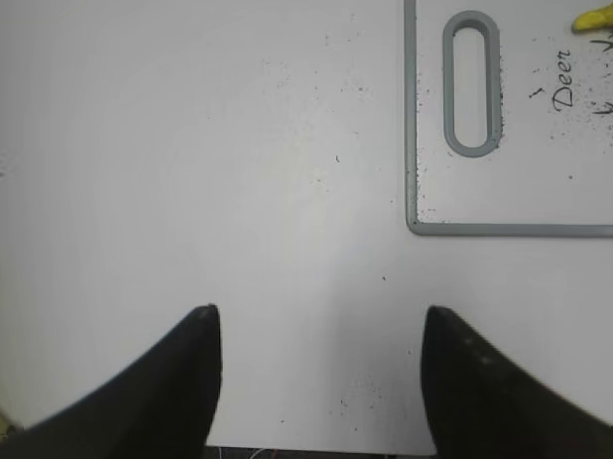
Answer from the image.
[request] what depth is the spot at pixel (551, 347) at
[reply] Estimated at 0.337 m.
[request] Is the spot at pixel (432, 283) further away from the camera than the spot at pixel (182, 440)? (yes/no)
[reply] yes
[request] From where this photo was taken, how far away is the spot at pixel (306, 282)?
[reply] Somewhere near 0.362 m.
[request] how far away is the spot at pixel (156, 78) from the camera in this shot
[reply] Depth: 0.394 m.
[request] The spot at pixel (306, 282) to the spot at pixel (182, 440), how far?
[reply] That's roughly 0.270 m.
[request] Can you tell how far the spot at pixel (507, 247) is from the camera?
[reply] 0.348 m or so.
